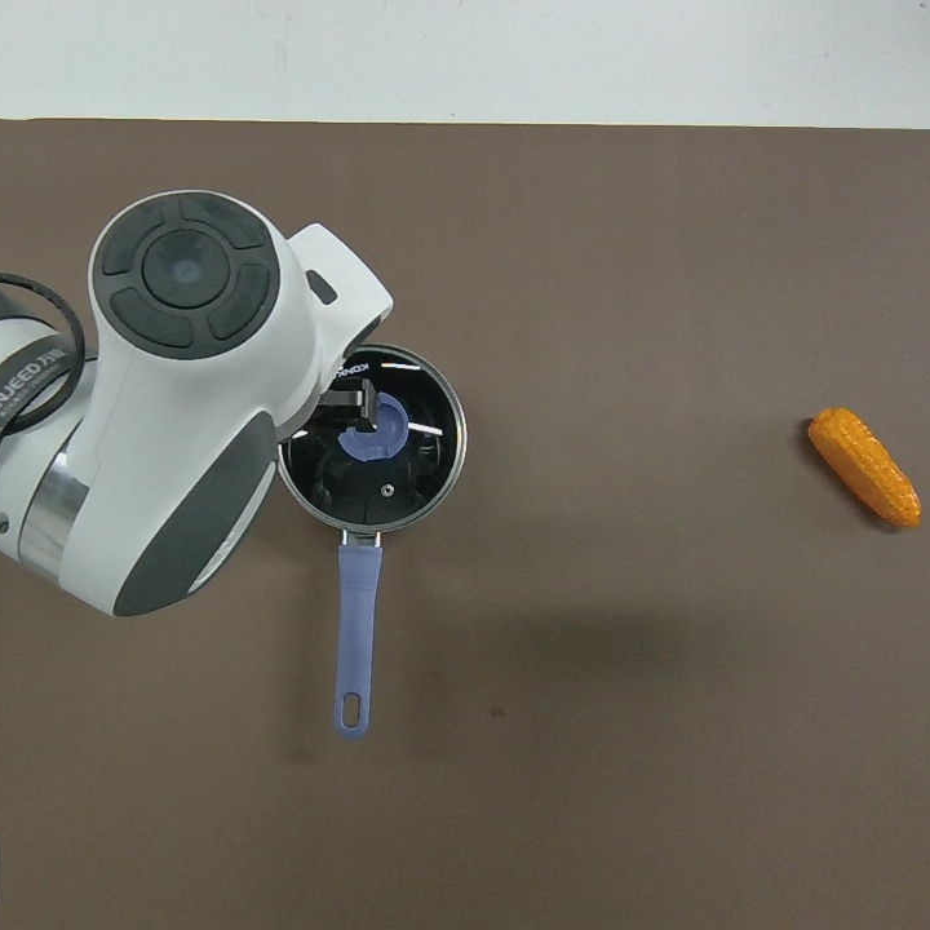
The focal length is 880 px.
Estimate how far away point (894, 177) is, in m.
0.93
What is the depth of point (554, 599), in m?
0.86
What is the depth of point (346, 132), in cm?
93.0
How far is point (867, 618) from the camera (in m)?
0.86
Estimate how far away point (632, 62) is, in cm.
95.0
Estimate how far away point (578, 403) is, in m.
0.89
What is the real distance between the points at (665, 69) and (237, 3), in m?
0.47
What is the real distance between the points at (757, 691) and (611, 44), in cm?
68.9
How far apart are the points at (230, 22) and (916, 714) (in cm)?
98.9
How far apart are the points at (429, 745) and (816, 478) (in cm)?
46.9
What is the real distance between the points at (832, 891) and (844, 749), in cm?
13.0
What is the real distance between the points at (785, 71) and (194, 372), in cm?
90.3
